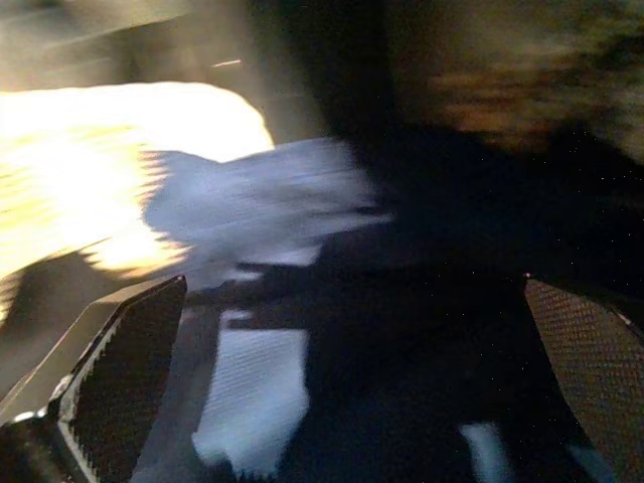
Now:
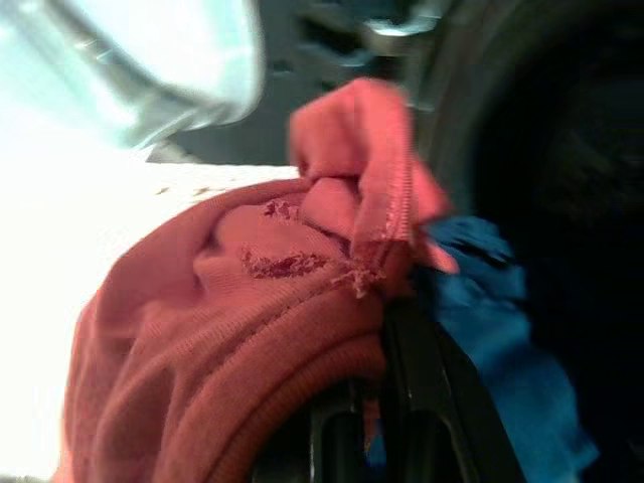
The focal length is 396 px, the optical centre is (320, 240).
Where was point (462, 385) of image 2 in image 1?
on the gripper
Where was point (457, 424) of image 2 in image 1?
on the gripper
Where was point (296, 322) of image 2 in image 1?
moved
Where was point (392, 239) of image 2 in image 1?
moved
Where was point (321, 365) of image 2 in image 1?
moved
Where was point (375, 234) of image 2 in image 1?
moved
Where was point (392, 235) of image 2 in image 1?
moved
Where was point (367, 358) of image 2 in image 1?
moved
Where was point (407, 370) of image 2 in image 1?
on the gripper
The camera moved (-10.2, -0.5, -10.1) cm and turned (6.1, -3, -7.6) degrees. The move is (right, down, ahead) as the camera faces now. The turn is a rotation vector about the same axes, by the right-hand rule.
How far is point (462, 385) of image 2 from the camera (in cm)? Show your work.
Match in image 1: it moves with the camera, so can't triangulate
Depth ≈ 7.5 cm
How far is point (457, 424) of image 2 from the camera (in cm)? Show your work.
Match in image 1: it moves with the camera, so can't triangulate
Depth ≈ 6.8 cm
